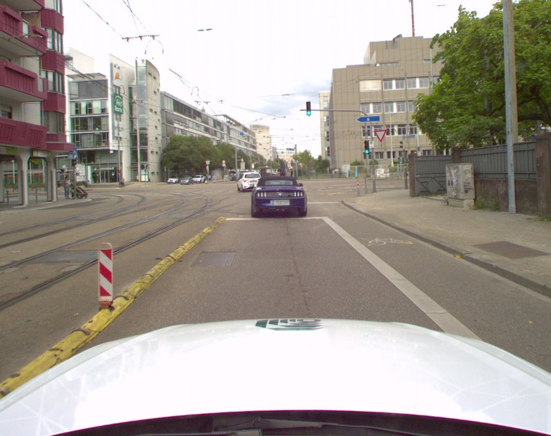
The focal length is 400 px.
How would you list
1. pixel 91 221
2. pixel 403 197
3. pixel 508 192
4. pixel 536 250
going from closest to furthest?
pixel 536 250 < pixel 508 192 < pixel 91 221 < pixel 403 197

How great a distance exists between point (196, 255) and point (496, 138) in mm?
10840

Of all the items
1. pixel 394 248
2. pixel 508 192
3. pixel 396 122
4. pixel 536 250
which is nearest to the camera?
pixel 536 250

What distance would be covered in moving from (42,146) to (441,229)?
23511mm

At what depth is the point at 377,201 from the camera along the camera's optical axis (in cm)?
1725

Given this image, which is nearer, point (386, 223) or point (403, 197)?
point (386, 223)

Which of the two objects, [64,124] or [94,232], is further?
[64,124]

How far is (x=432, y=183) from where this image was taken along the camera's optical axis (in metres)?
17.7

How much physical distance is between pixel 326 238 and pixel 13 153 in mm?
21647

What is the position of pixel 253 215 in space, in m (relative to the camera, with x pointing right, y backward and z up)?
(-0.74, -13.52, 0.14)

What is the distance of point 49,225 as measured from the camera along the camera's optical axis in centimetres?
1400

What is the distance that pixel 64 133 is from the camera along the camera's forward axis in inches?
1077

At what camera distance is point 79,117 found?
7694cm

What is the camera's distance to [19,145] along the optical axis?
71.9 feet

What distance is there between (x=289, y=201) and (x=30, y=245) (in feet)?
22.7

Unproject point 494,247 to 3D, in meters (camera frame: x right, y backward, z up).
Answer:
(3.80, -6.94, -0.47)

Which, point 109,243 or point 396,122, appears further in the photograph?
point 396,122

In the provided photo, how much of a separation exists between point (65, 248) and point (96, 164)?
256 ft

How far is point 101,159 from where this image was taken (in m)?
79.4

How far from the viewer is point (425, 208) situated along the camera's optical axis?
42.6 ft

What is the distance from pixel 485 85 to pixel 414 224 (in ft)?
43.3

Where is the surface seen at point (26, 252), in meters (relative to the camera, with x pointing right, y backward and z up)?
(-5.20, -8.59, -0.66)

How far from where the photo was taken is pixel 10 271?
22.8 ft
